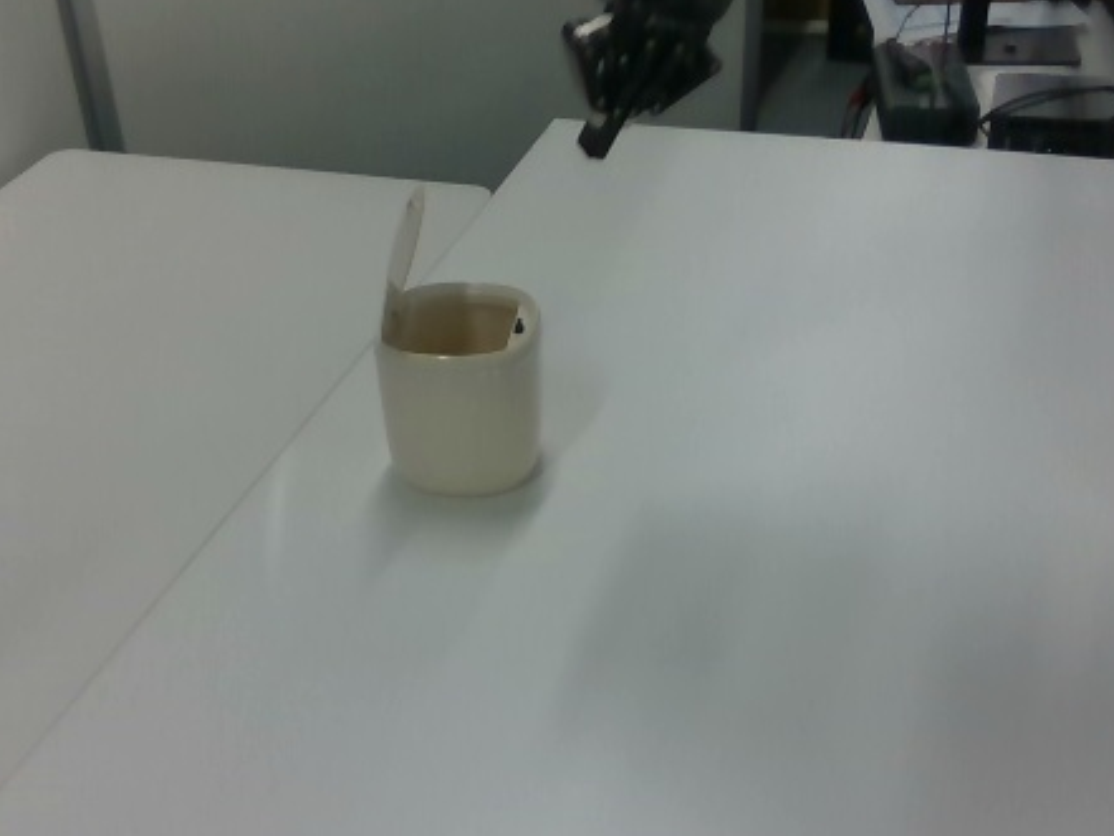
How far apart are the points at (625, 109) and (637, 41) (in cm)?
5.8
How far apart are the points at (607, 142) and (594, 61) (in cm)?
7.8
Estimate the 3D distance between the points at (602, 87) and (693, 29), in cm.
7.2
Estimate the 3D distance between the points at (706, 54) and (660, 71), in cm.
4.5
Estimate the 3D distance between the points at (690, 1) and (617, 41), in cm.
5.8
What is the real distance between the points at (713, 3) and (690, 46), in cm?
4.9
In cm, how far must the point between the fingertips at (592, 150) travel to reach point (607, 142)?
1.8
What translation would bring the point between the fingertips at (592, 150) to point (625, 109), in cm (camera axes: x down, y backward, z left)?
-2.1, 3.0, -2.0
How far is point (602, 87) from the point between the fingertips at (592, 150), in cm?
6.7
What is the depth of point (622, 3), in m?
1.01
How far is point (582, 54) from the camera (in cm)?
101.5
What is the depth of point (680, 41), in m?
1.03
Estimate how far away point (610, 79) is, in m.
1.07
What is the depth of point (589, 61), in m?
1.02
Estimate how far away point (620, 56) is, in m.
1.03
